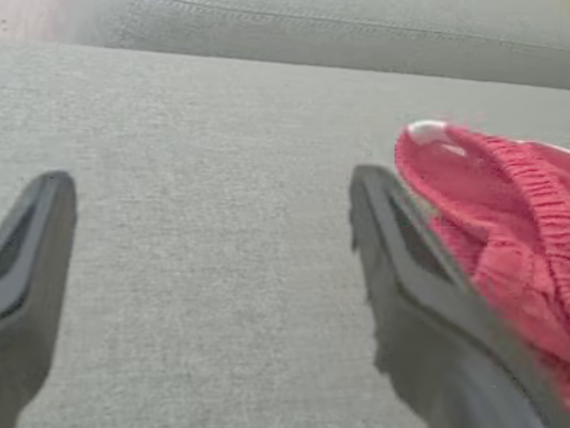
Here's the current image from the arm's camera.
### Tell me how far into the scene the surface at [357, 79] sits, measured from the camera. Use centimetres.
Depth: 46.5 cm.

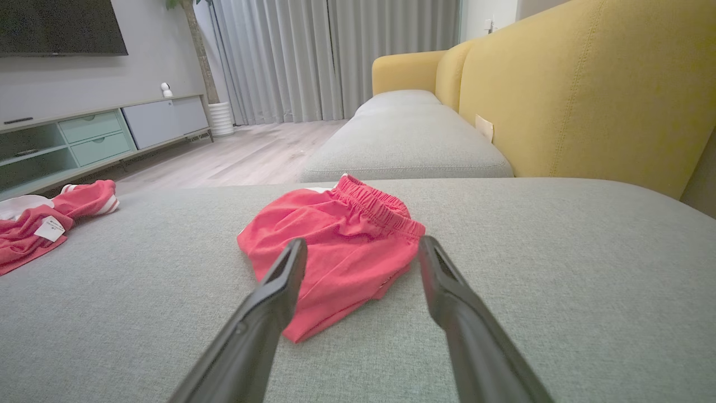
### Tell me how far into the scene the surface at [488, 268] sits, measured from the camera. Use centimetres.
Depth: 25.3 cm.

